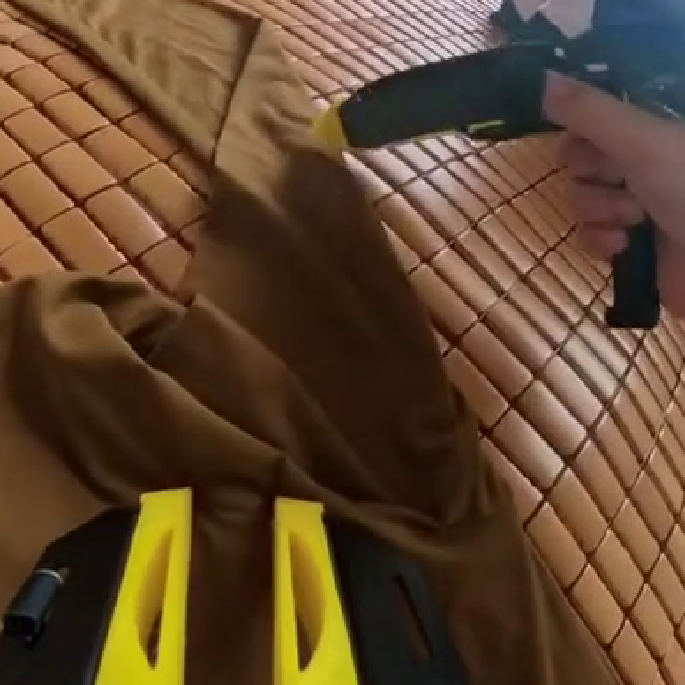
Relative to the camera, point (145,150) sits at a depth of 22.5 centimetres.
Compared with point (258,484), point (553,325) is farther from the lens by 10.0 centimetres.
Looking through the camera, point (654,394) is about 27.6 centimetres away.
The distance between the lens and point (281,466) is 16.8 centimetres.
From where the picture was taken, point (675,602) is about 21.3 centimetres away.
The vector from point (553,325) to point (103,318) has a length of 22.0 centimetres.
